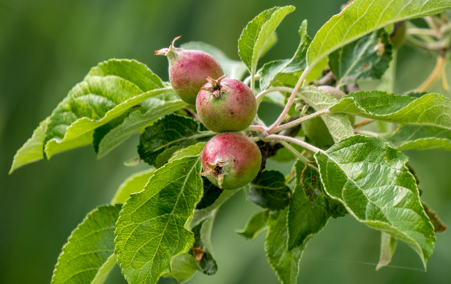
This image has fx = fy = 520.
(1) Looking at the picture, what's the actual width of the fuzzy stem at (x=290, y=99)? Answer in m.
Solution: 0.002 metres
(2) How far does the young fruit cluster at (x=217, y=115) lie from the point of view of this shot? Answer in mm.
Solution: 200 millimetres
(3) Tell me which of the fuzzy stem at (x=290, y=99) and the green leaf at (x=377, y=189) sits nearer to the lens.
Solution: the green leaf
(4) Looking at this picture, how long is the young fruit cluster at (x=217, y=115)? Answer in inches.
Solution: 2.5 inches
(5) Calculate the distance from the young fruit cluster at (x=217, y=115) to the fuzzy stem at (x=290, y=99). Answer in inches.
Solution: 1.5 inches
